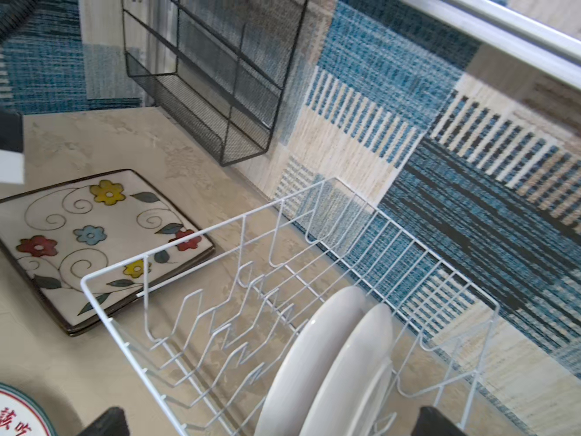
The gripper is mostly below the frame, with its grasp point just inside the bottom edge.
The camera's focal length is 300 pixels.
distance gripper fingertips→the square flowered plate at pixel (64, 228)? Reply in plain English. The distance separating the square flowered plate at pixel (64, 228) from the fingertips is 0.418 m.
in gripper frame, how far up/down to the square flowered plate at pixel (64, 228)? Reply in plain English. For the arm to point straight at the square flowered plate at pixel (64, 228), its up/down shift in the gripper's own frame is 0.053 m down.
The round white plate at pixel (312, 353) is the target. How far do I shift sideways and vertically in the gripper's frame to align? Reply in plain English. In the gripper's own frame, pointing the fingers straight at the round white plate at pixel (312, 353) calls for a shift of 0.029 m right and 0.069 m down.
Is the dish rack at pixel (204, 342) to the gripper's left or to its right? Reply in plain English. From the hand's current position, the dish rack at pixel (204, 342) is to the left.
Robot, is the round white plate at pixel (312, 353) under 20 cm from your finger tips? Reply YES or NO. YES
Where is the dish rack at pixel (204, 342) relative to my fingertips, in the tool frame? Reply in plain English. The hand-frame displacement from the fingertips to the dish rack at pixel (204, 342) is 0.091 m left, 0.178 m down and 0.243 m forward.
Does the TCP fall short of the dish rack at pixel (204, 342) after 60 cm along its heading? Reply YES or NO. NO
